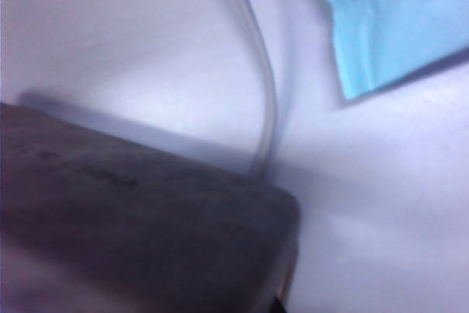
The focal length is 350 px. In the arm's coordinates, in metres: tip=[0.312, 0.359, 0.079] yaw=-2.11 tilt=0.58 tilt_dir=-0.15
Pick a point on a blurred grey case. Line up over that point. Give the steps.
Blurred grey case: pixel (140, 232)
Going straight down, the gripper lands at: (256, 247)
Offset right in the image ≈ -0.006 m
Offset up in the image ≈ 0.022 m
Image right, in the arm's axes = (cos(yaw), sin(yaw)) = (cos(-2.11), sin(-2.11)) = (-0.513, -0.858)
Image up, in the arm's axes = (-sin(yaw), cos(yaw)) = (0.858, -0.513)
Move = offset right * image right + offset up * image up = -0.006 * (-0.513, -0.858) + 0.022 * (0.858, -0.513) = (0.022, -0.006) m
New position = tip + move = (0.312, 0.359) + (0.022, -0.006) = (0.334, 0.353) m
Length of the move = sqrt(0.022^2 + (-0.006)^2) = 0.023 m
Lined up before moving (within 0.02 m)? 0.023 >= 0.02, so no
